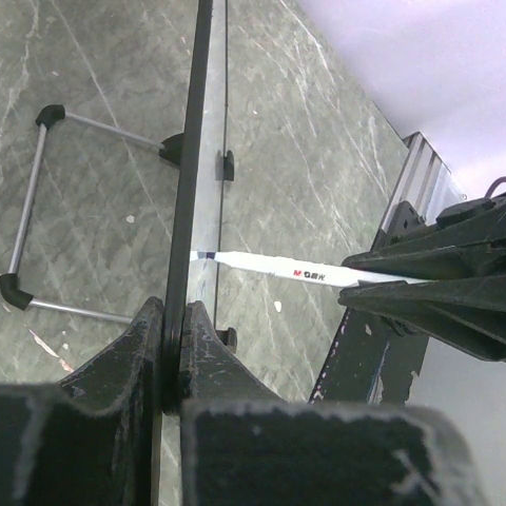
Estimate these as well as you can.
**Should the TCP slide left or right to align with the marker?
A. right
B. left**
A. right

**Estimate how much forward motion is left before the fingertips draw level with the marker.
A. 48 mm
B. 103 mm**
A. 48 mm

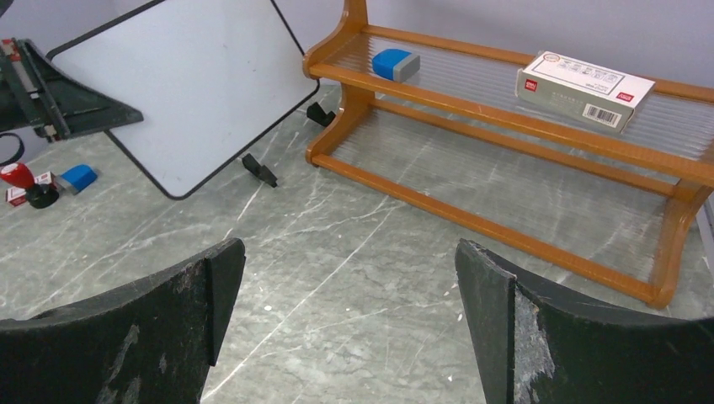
**Should the TCP slide left or right to align with the small box @ (596,94)?
A. left
B. right**
B. right

**Estimate how much forward motion is left before the fingertips draw level with the whiteboard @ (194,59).
A. 168 mm
B. 369 mm**
B. 369 mm

